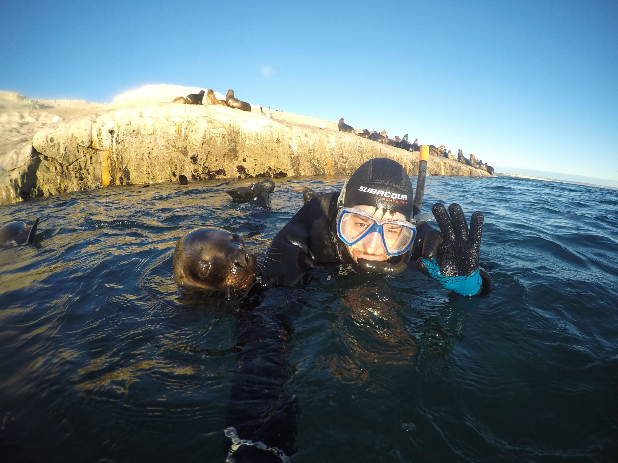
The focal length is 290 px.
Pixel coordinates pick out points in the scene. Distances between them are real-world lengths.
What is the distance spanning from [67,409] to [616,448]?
3.05 meters

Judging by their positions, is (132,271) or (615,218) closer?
(132,271)

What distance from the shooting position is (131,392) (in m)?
1.79

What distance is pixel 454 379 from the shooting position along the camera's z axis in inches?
77.9

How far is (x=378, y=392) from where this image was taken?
1836 millimetres

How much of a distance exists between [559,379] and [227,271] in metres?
2.59

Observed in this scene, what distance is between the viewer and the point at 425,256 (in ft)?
9.19

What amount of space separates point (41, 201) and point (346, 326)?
10.4 m

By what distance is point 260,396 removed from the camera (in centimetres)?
168

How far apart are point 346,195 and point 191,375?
233cm

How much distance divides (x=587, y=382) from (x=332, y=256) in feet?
7.51

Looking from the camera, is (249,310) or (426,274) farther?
(426,274)

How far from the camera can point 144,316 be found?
2.59m

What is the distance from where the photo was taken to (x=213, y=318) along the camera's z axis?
2559 millimetres

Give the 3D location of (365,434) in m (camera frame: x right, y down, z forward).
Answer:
(0.31, 1.12, 1.58)

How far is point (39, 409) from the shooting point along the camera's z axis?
5.45 feet

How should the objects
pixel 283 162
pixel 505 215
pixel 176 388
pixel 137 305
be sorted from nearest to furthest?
pixel 176 388
pixel 137 305
pixel 505 215
pixel 283 162

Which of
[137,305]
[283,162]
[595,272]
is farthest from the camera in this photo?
[283,162]

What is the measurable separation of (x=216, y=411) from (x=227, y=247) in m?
1.25

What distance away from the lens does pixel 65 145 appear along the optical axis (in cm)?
955

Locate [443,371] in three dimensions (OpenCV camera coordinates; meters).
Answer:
(0.95, 0.99, 2.03)

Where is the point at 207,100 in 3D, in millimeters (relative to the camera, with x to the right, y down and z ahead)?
(-4905, -6366, 13953)

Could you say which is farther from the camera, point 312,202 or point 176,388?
point 312,202
